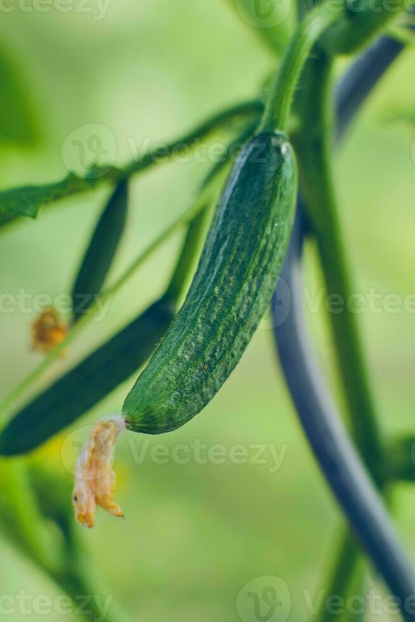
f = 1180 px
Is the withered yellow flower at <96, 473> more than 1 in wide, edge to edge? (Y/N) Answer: N
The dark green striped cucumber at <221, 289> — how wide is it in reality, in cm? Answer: It's about 2.7 cm across.
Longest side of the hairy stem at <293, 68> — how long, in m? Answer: 0.050 m or so.
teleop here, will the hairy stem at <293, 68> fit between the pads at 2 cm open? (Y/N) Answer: Y
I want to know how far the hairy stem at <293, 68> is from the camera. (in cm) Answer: Depth: 42.2 cm.
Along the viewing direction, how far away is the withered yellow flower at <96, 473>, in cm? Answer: It's about 38.8 cm away.
